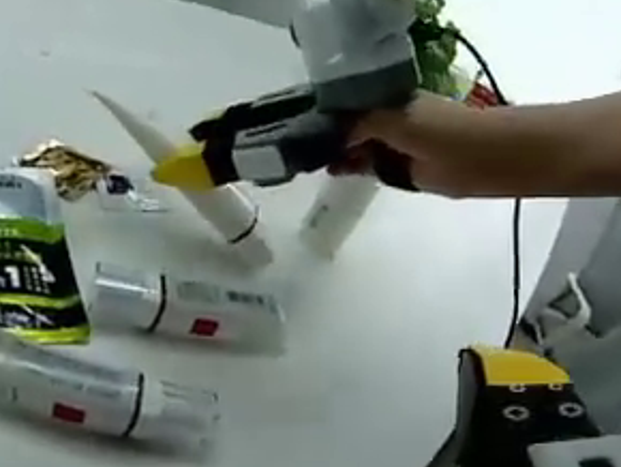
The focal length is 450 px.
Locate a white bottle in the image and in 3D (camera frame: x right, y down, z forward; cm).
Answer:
(335, 213), at (2.2, -1.8, 41.2)

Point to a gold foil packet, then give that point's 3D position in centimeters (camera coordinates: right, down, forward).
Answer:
(65, 168), at (-19.9, -4.9, 32.8)

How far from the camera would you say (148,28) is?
0.77 metres

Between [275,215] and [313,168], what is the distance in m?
0.18

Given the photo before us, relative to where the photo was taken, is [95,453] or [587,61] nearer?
[95,453]

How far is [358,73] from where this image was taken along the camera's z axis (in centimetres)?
24.4

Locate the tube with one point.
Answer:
(144,131)

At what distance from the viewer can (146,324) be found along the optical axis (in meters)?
0.25

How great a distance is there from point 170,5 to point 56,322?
106.6cm

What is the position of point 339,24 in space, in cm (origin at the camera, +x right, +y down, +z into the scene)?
(2.0, -11.3, 23.2)

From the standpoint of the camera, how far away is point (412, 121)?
0.26m

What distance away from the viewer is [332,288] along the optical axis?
40.1cm

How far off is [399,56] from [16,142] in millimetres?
314

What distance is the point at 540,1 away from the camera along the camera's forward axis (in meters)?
2.12

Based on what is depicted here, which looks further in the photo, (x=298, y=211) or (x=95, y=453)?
(x=298, y=211)

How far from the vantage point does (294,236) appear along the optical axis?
1.432ft

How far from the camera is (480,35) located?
236.3 cm

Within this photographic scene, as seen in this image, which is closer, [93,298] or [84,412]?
[84,412]

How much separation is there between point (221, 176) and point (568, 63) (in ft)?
8.33

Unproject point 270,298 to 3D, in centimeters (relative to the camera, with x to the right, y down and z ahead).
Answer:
(-2.5, 4.3, 29.8)
